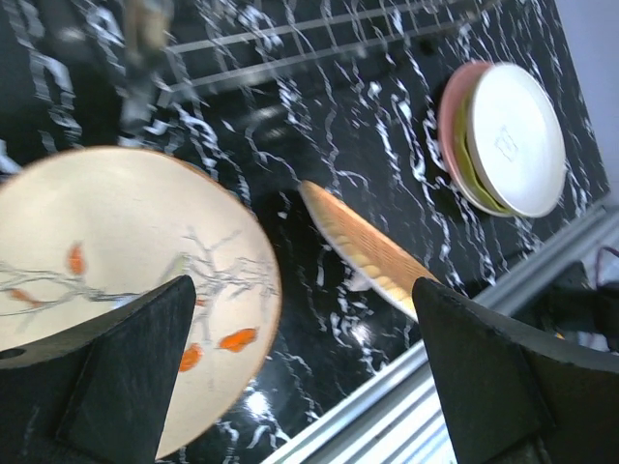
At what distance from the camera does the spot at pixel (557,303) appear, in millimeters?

It's roughly 532 millimeters from the lens.

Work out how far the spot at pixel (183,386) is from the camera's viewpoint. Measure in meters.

I'd say 0.266 meters.

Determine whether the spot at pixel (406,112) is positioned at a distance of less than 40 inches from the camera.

Yes

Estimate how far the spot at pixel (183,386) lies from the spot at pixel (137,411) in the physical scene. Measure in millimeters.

It's about 184 millimeters.

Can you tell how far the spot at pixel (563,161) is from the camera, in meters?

Its depth is about 0.522 meters.

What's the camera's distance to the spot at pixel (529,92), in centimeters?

The depth is 50.4 centimeters.

